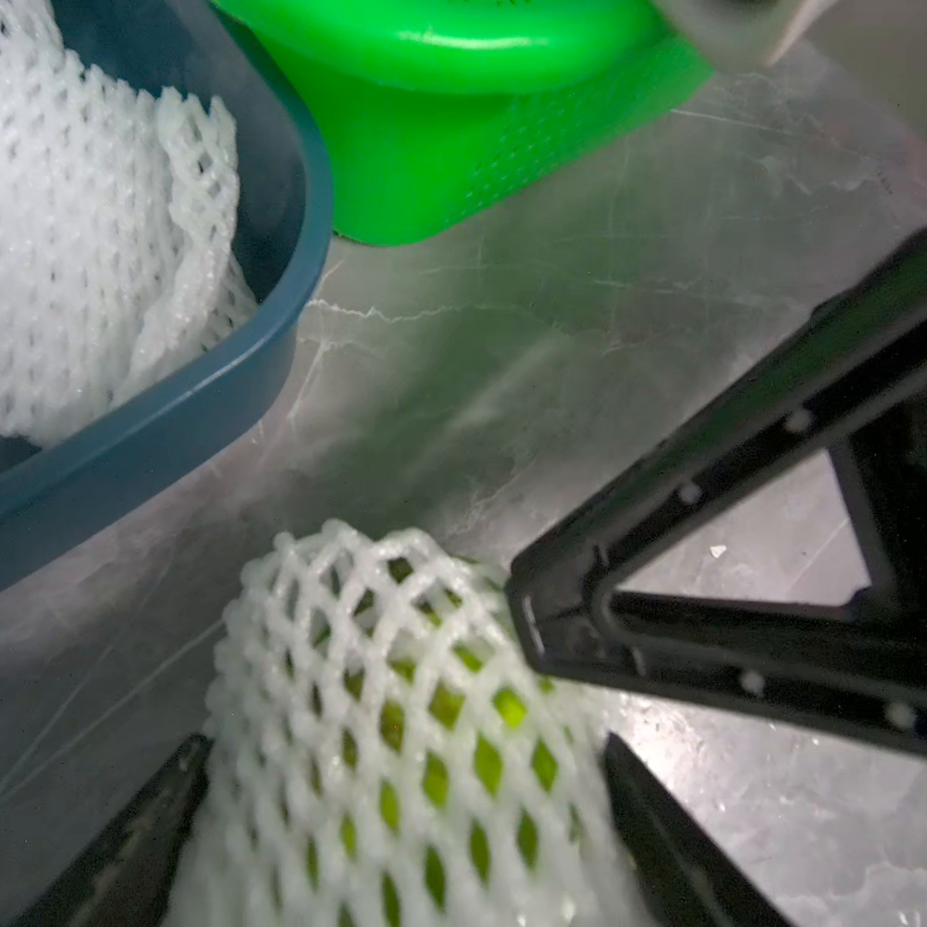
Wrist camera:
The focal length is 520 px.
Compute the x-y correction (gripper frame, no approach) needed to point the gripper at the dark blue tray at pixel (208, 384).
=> 39 millimetres to the left; 57 millimetres up
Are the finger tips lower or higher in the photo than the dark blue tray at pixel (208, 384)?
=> lower
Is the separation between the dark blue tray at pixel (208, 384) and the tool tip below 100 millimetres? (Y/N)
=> Y
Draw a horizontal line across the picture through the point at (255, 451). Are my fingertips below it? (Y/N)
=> Y
